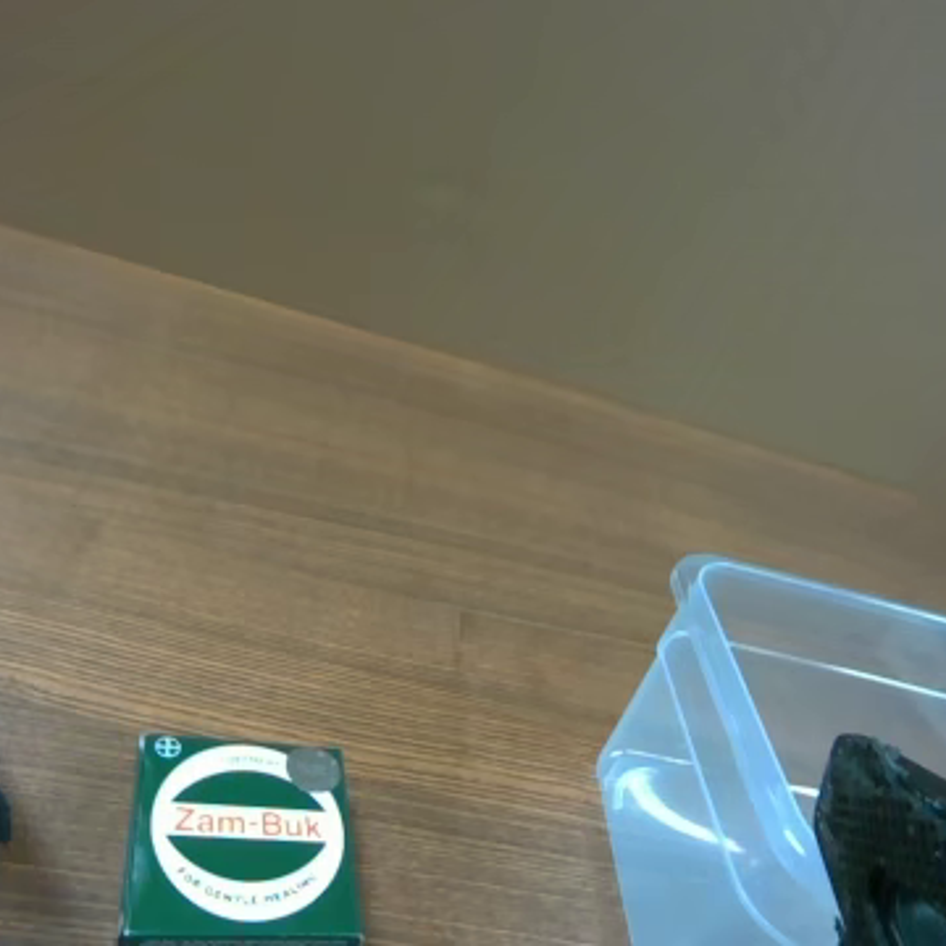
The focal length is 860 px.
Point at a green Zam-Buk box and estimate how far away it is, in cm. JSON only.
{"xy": [240, 844], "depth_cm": 23.8}
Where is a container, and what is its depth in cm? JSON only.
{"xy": [800, 660], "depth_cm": 31.8}
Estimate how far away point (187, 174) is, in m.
0.56
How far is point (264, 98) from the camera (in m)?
0.53
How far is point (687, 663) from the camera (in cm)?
27.9
